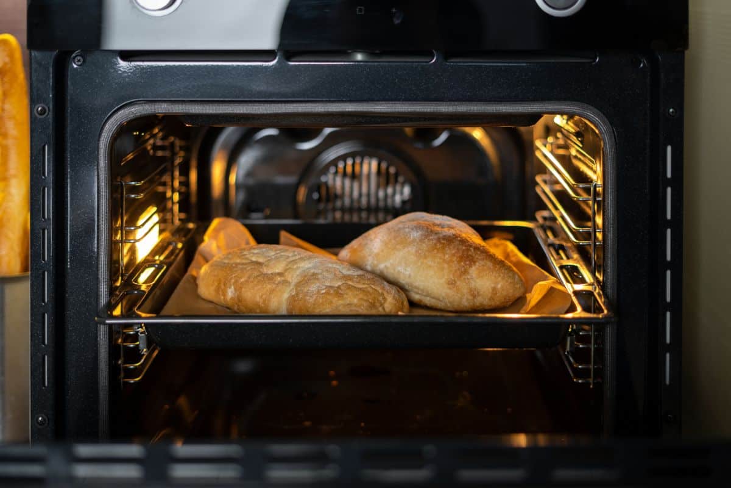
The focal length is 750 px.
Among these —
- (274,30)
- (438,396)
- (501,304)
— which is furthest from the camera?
(438,396)

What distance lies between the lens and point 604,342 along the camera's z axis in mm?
1041

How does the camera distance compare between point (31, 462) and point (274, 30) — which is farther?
point (274, 30)

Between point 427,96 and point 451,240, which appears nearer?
point 427,96

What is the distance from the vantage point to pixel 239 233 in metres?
1.51

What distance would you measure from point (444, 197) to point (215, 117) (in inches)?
27.6

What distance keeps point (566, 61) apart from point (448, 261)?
0.36 metres

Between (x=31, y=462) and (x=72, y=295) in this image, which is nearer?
(x=31, y=462)

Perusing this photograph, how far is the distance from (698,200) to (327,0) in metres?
0.62

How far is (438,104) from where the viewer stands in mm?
1038

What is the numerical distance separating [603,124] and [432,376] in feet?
2.29

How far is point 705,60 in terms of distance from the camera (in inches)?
43.2

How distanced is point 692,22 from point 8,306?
1.09 meters

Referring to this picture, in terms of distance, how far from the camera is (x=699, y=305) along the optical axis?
3.69 ft

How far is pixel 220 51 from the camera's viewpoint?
102cm

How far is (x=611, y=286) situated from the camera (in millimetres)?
1041

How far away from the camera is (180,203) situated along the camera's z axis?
5.26 ft

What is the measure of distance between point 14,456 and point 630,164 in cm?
83

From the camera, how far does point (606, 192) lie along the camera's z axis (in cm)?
104

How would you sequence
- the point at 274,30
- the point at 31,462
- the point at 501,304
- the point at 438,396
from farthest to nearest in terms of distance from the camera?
1. the point at 438,396
2. the point at 501,304
3. the point at 274,30
4. the point at 31,462

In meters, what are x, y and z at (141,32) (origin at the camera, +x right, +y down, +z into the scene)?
(-0.30, -0.28, 0.99)

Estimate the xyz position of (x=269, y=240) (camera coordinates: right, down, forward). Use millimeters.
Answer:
(-200, -8, 1564)

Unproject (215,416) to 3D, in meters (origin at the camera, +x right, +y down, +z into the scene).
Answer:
(-0.27, 0.31, 1.36)
